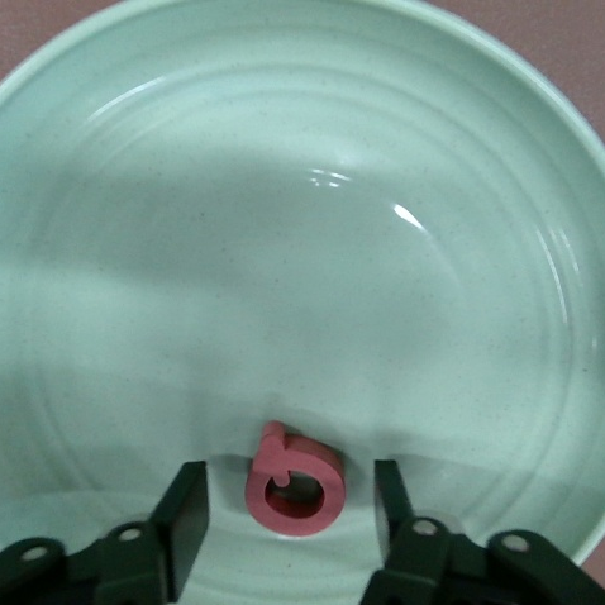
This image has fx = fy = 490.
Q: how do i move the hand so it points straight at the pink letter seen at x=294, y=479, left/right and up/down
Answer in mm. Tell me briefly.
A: 2 mm right and 5 mm up should do it.
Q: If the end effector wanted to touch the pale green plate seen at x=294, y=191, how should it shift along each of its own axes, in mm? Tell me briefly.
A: Looks like 3 mm right, 94 mm up and 17 mm back.
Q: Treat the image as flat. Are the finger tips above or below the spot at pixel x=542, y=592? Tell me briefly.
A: In the image, the finger tips are above the spot at pixel x=542, y=592.
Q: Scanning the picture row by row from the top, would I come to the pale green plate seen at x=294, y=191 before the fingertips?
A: Yes.
